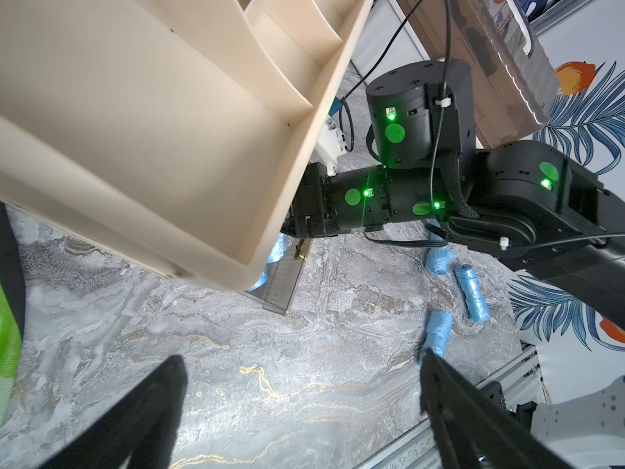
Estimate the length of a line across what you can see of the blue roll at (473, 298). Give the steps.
Real size ~ 12.0 cm
Opposite edges: (463, 265), (481, 321)
Size in pixels = sqrt((481 - 463)**2 + (321 - 265)**2) = 59 px
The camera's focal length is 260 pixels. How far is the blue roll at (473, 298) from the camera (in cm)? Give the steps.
Depth = focal length * real size / size in pixels = 260 * 12.0 / 59 = 52.9 cm
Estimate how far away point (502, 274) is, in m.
0.683
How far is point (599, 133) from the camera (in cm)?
58.0
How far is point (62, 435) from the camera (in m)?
0.247
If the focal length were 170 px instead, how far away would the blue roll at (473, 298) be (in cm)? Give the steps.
Depth = focal length * real size / size in pixels = 170 * 12.0 / 59 = 34.6 cm
